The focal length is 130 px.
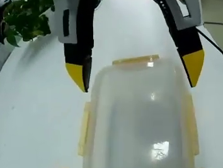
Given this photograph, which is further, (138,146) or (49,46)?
(49,46)

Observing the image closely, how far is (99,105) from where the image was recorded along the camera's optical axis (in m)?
0.240

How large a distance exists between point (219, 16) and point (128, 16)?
2.330m

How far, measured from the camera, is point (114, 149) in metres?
0.184

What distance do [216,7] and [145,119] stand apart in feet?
9.950

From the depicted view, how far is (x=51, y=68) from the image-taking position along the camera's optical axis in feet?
1.261

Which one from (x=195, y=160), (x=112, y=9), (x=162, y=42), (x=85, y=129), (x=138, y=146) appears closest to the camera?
(x=195, y=160)

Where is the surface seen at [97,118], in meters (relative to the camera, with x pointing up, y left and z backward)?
(-0.058, 0.026, -0.226)

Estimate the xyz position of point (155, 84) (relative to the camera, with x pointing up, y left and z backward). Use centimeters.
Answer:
(0.1, -7.6, -22.2)

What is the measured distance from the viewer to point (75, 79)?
0.147 meters

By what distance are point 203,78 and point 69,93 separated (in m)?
0.273

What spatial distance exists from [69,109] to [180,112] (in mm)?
209

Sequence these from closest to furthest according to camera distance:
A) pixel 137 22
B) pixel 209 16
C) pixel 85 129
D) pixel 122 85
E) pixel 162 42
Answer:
pixel 85 129 → pixel 122 85 → pixel 162 42 → pixel 137 22 → pixel 209 16

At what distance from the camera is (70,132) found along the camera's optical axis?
9.03 inches

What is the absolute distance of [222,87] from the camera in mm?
172

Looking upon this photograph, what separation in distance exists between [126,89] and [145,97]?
0.039 meters

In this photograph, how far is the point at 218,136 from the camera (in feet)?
0.439

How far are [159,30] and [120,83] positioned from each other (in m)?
0.184

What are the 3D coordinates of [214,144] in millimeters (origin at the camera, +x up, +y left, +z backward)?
(-80, -141, -129)

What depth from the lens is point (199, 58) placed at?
0.099 metres

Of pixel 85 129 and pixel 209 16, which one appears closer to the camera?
pixel 85 129

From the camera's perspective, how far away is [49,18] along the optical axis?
483mm

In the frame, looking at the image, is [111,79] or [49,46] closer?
[111,79]
